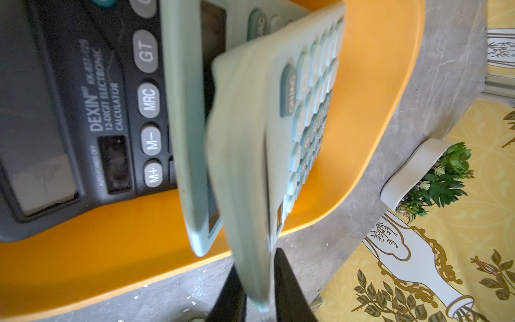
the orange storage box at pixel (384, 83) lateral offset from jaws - 94 mm to the right
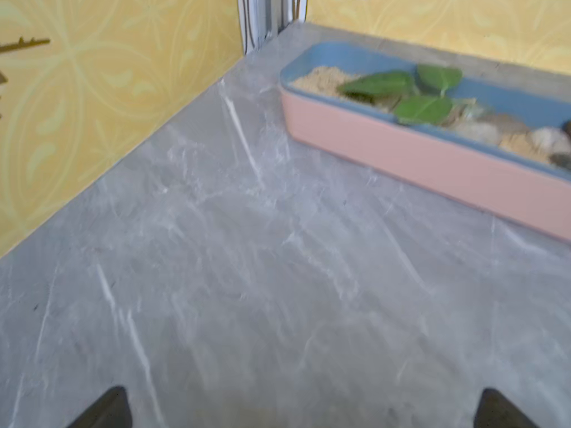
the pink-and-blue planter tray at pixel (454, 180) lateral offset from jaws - 107 mm to the right
